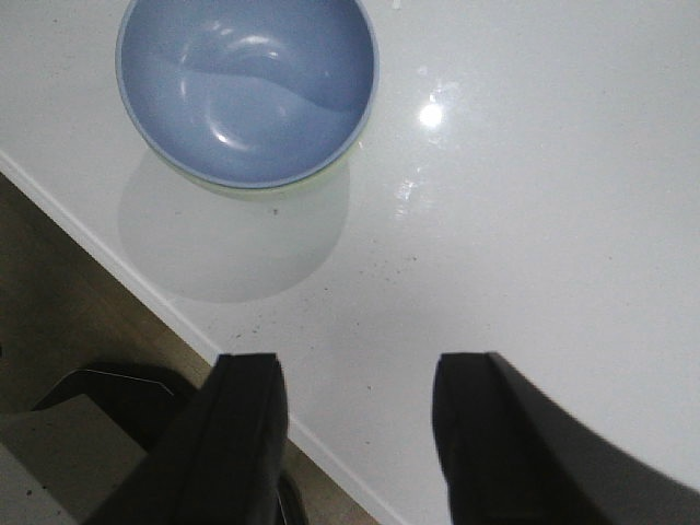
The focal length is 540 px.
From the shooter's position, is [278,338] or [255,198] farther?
[278,338]

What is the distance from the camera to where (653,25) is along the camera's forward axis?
0.391 meters

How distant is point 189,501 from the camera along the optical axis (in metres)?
0.077

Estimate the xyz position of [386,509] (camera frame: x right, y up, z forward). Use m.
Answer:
(0.021, -0.139, 0.290)

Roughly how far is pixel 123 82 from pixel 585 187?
28.2cm

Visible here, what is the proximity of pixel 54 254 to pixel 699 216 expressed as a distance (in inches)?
40.94

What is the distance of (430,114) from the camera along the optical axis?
36.3cm

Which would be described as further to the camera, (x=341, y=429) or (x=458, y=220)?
(x=458, y=220)

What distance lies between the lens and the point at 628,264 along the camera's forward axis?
1.103 ft

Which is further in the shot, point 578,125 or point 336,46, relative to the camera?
point 578,125

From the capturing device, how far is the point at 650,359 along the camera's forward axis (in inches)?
12.56

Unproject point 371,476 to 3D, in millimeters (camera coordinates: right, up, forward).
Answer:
(14, -123, 295)

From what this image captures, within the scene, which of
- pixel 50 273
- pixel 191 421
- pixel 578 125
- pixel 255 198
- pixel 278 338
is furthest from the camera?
pixel 50 273

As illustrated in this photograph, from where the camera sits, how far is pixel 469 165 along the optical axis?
353mm

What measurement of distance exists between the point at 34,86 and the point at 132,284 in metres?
0.154

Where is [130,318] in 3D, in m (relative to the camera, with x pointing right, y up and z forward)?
(-0.399, -0.128, 1.001)

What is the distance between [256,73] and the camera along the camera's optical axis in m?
0.339

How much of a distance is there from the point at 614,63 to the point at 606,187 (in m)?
0.096

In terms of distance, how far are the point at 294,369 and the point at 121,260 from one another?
12.3 centimetres

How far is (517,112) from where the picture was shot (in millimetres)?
366

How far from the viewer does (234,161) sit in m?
0.324

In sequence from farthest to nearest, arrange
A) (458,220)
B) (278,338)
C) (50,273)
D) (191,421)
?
(50,273) > (458,220) > (278,338) > (191,421)

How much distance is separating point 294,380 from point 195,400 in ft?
0.708
